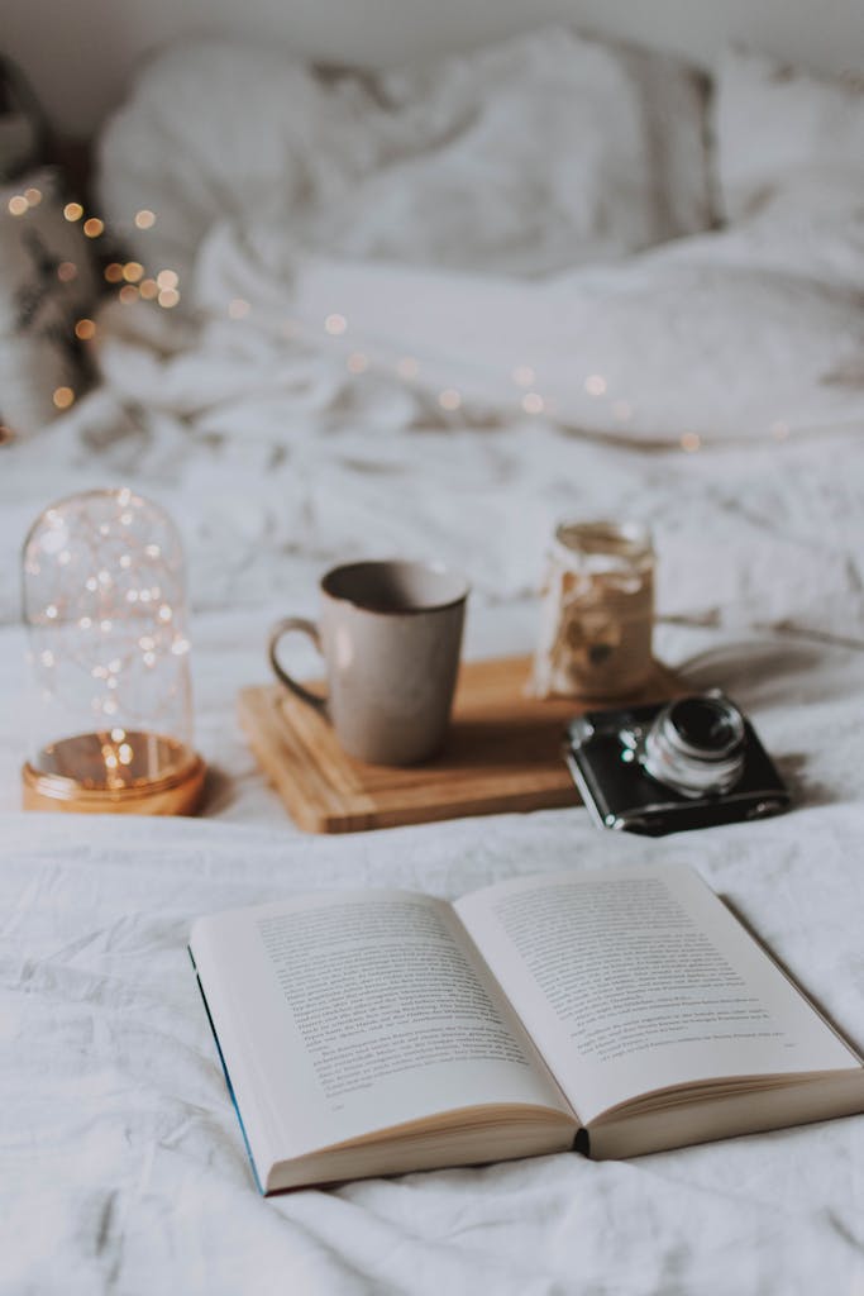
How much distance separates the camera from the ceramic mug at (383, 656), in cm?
approx. 104.5 centimetres
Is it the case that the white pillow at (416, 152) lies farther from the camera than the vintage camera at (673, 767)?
yes
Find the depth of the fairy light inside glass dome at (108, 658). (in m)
approx. 1.132 metres
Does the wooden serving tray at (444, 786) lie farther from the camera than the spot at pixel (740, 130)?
no
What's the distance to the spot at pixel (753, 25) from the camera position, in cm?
approx. 214.8 centimetres
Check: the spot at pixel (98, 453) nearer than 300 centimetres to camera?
yes
